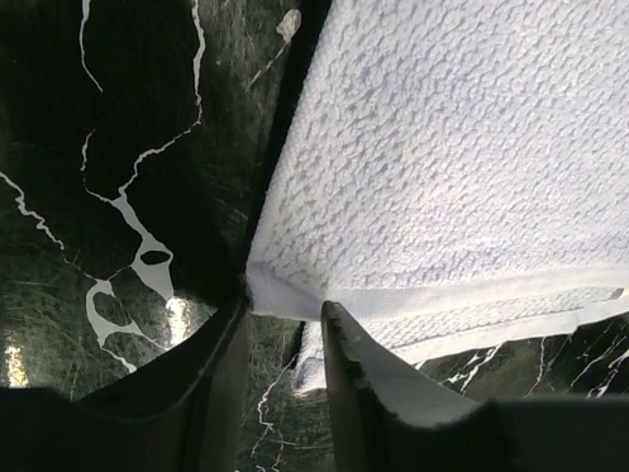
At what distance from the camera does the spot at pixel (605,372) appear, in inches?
12.5 in
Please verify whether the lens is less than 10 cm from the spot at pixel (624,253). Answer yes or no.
no
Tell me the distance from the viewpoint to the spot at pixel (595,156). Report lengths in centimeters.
17.1 cm
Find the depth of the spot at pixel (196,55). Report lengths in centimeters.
10.5 cm
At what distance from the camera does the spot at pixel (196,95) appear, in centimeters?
10.9 cm
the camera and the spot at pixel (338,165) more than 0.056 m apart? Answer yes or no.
yes
